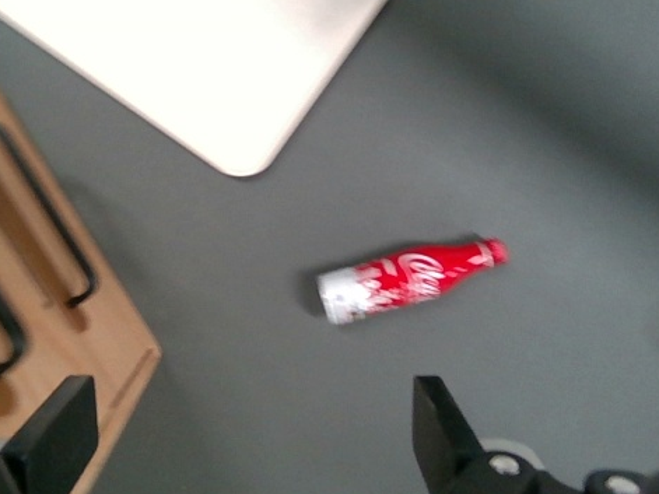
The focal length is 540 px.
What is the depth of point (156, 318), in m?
0.578
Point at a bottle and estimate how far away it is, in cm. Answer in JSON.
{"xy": [409, 277], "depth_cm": 53.2}
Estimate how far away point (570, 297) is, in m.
0.579
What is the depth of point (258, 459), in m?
0.593
